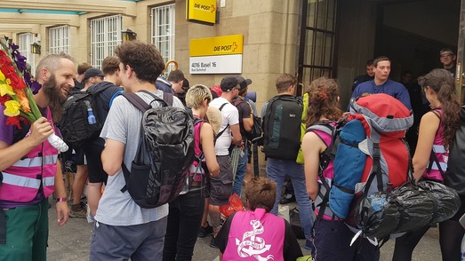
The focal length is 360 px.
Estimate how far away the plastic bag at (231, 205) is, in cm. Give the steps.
Opposite edges: (219, 210), (241, 200)
Actual size ≈ 25.2 cm
Size in the image = sqrt((241 - 219)^2 + (210 - 200)^2) = 24 px
Depth = focal length * actual size / size in the image = 360 * 25.2 / 24 = 378.0 cm
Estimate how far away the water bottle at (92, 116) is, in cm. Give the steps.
Opposite edges: (88, 107), (92, 124)
Actual size ≈ 18.1 cm
Size in the image = sqrt((92 - 88)^2 + (124 - 107)^2) = 17 px
Depth = focal length * actual size / size in the image = 360 * 18.1 / 17 = 383.3 cm
